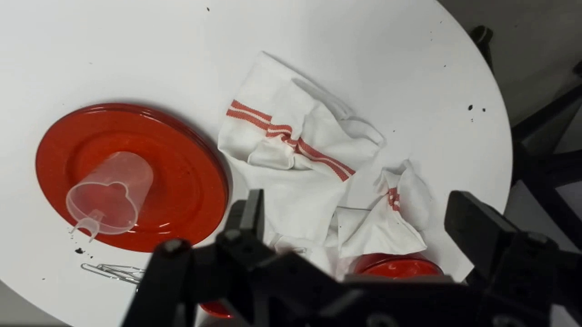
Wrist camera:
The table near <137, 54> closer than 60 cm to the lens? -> yes
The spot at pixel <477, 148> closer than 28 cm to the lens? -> no
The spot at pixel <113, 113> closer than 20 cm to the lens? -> no
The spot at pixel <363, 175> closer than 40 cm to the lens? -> no
